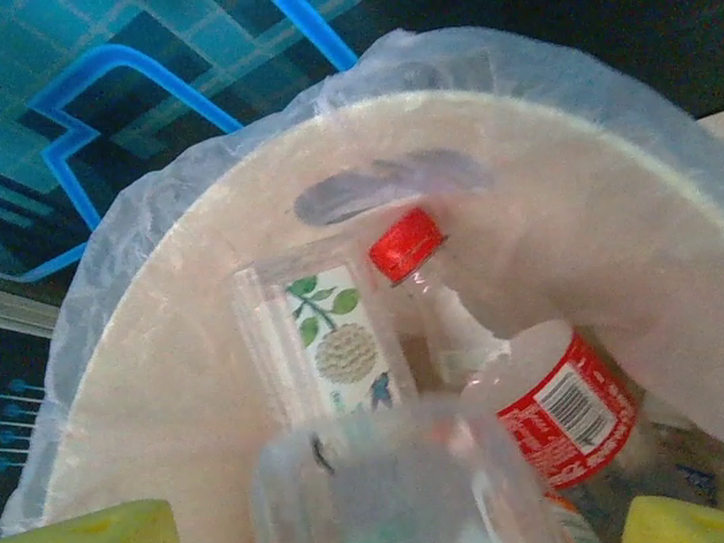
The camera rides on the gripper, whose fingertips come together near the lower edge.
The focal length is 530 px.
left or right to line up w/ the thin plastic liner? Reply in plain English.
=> From what I can see, right.
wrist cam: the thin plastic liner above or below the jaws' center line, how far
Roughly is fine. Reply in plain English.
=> Target offset 0.04 metres up.
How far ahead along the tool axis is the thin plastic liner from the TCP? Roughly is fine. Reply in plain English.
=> 0.08 metres along the approach axis.
